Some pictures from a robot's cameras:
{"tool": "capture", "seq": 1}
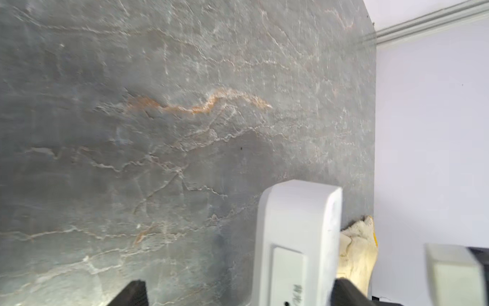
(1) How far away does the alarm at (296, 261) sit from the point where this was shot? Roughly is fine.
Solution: 14 centimetres.
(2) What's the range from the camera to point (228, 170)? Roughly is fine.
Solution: 23 centimetres.
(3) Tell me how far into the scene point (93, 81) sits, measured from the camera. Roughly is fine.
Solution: 14 centimetres.
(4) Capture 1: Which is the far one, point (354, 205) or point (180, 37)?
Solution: Point (354, 205).
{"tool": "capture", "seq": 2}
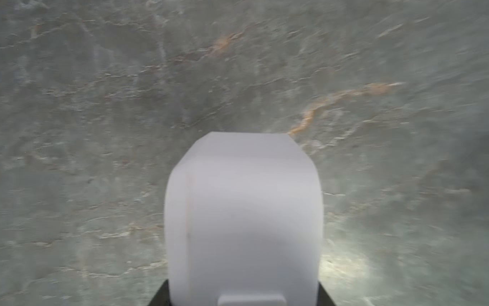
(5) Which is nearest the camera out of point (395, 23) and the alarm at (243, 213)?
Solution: The alarm at (243, 213).
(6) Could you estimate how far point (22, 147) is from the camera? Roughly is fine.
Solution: 25 centimetres.
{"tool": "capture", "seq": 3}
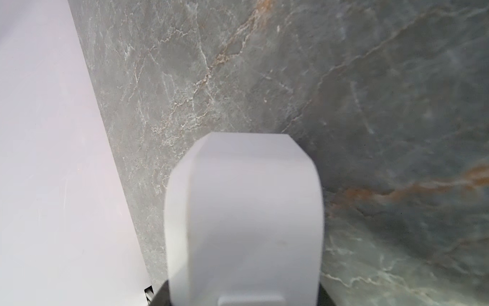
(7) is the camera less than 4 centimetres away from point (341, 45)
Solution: No.
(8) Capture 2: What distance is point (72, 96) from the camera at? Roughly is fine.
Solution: 25 centimetres.
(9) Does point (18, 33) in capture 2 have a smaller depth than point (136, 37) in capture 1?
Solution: No.
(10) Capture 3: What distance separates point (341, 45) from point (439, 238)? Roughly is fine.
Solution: 8 centimetres.
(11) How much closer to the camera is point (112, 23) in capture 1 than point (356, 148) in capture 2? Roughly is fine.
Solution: 10 centimetres.
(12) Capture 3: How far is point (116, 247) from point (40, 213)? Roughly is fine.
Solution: 15 centimetres.
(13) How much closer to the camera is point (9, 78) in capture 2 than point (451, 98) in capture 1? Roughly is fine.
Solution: 40 centimetres.
